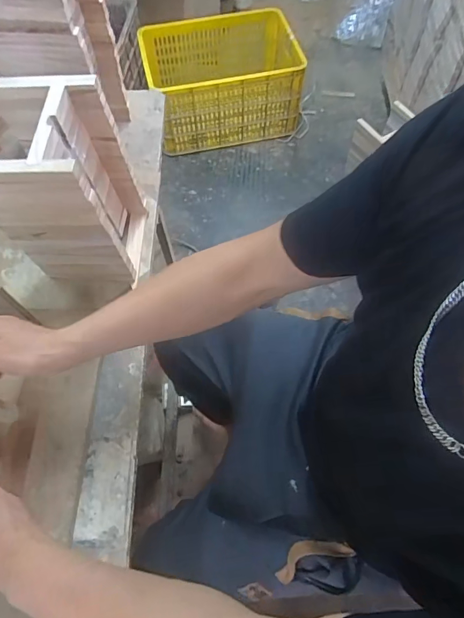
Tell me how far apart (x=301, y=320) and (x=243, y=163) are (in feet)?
3.80

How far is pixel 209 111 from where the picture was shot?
1.57 metres

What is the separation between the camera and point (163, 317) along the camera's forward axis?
473mm

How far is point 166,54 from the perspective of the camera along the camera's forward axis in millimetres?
1666

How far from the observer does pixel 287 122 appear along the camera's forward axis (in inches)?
65.49

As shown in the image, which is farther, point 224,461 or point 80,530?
point 224,461

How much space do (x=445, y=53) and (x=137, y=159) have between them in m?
1.07

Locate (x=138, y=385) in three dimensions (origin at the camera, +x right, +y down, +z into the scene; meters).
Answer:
(-0.147, 0.120, 0.639)

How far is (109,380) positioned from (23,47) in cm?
52.0

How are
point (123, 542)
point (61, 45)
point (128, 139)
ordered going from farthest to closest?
point (128, 139)
point (61, 45)
point (123, 542)

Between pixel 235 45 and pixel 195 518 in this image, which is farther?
pixel 235 45

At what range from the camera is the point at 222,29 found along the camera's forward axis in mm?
1601

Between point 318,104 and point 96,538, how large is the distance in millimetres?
1815

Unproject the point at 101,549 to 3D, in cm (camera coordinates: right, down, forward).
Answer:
(-17.3, 32.0, 54.0)

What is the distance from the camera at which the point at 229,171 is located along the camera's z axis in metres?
1.65

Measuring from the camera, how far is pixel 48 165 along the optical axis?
1.515 ft

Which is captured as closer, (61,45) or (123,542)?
(123,542)

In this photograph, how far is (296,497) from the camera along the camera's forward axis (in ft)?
1.93

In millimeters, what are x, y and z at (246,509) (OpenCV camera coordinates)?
(22, 301, 608)

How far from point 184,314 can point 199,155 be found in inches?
54.10

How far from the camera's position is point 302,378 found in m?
0.66

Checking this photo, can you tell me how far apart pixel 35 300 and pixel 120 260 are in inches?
7.09

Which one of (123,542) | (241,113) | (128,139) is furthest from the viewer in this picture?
(241,113)
